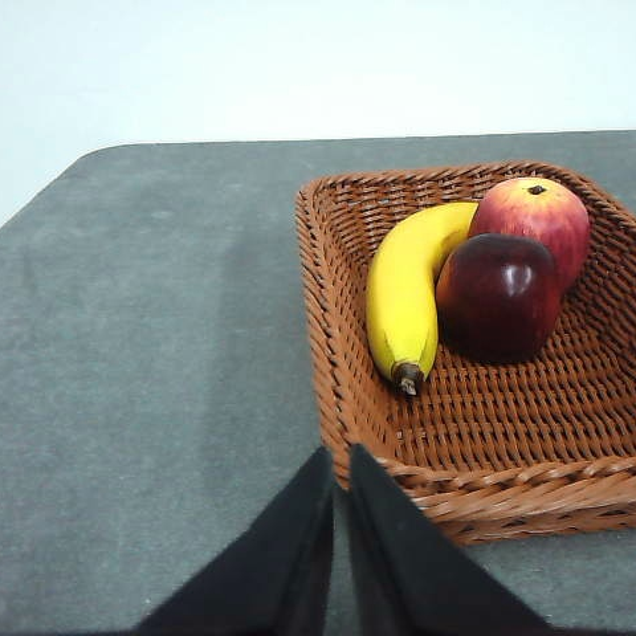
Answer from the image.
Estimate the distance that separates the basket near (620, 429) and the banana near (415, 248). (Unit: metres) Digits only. 0.148
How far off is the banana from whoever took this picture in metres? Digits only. 0.357
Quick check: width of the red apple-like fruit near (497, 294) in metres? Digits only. 0.062
